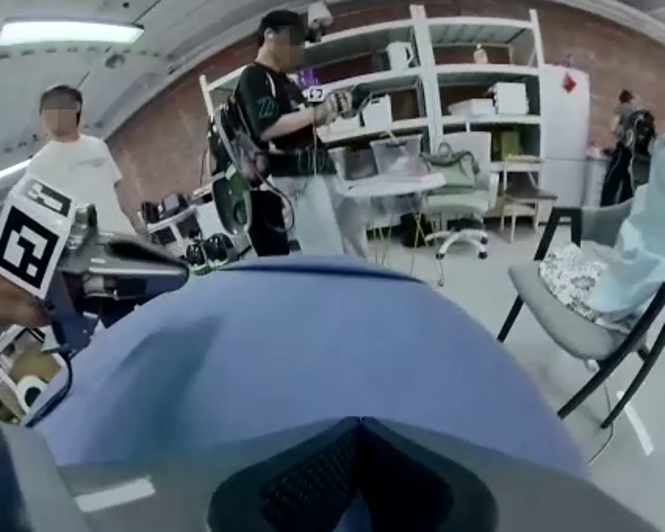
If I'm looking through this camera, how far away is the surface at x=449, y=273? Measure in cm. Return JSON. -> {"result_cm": 151.7}
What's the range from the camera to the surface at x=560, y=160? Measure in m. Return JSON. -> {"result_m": 1.597}
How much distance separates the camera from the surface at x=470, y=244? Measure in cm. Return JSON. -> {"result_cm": 181.5}
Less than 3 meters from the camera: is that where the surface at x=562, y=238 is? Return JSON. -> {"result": true}
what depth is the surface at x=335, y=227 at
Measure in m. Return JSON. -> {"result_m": 1.210}
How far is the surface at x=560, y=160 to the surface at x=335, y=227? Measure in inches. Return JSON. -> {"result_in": 89.5}
